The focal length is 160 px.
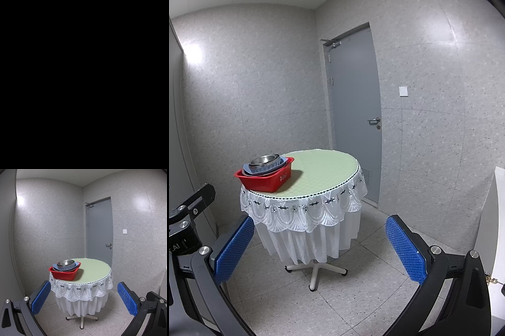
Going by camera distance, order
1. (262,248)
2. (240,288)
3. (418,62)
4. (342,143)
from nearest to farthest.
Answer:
(240,288), (418,62), (262,248), (342,143)

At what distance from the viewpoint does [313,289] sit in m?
0.945

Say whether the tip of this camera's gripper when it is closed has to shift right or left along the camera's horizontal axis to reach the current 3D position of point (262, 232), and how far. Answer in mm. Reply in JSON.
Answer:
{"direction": "left", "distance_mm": 342}

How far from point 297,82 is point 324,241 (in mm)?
2051

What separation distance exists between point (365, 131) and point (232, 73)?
70.66 inches

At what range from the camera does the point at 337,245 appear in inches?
27.94

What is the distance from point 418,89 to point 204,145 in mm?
2320

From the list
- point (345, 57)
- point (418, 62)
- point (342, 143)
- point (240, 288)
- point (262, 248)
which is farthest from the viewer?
point (342, 143)

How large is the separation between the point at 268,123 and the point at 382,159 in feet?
4.876

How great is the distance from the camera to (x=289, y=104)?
1988 mm

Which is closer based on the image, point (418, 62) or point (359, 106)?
point (418, 62)

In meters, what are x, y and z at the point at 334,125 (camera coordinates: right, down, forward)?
(-0.028, -0.651, 2.437)

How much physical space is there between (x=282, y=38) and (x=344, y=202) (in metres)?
2.245

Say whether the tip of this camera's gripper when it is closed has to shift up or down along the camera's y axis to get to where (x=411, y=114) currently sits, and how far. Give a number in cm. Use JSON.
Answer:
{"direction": "up", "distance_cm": 53.0}

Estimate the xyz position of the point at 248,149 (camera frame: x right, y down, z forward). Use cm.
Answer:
(-110.8, -24.4, 178.7)

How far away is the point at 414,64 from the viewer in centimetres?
108.9

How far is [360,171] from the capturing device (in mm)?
787

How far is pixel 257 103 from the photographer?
1.701 meters

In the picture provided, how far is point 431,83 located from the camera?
104.6 centimetres

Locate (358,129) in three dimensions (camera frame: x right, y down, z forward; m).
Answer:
(0.281, -0.499, 2.033)

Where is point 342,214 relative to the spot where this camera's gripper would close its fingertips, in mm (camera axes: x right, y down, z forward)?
(35, 155, 518)

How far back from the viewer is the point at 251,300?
2.614 feet

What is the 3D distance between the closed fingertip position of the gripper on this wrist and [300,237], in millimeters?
570

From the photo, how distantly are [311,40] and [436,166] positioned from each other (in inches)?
92.62

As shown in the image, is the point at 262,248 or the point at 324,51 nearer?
the point at 262,248

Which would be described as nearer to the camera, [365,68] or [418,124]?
[418,124]

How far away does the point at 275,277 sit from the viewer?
1.054m
